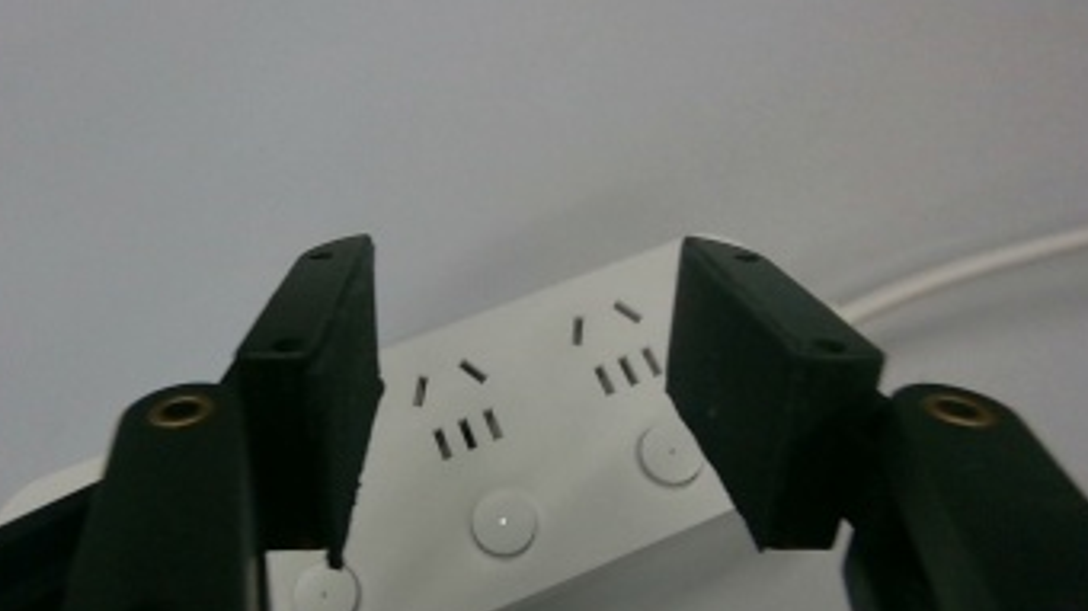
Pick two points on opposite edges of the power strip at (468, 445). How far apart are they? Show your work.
Physical span ~ 6.7 cm
Endpoints: (423, 337), (531, 593)
Span in the image = sqrt((531 - 423)**2 + (593 - 337)**2) = 278 px
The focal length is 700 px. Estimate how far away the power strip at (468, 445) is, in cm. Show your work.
Distance from the camera = focal length * physical span / span in the image = 700 * 6.7 / 278 = 16.9 cm
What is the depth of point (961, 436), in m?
0.071
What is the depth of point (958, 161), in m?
0.229
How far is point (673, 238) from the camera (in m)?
0.223
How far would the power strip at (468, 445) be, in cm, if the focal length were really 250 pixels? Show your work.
Distance from the camera = focal length * physical span / span in the image = 250 * 6.7 / 278 = 6.0 cm
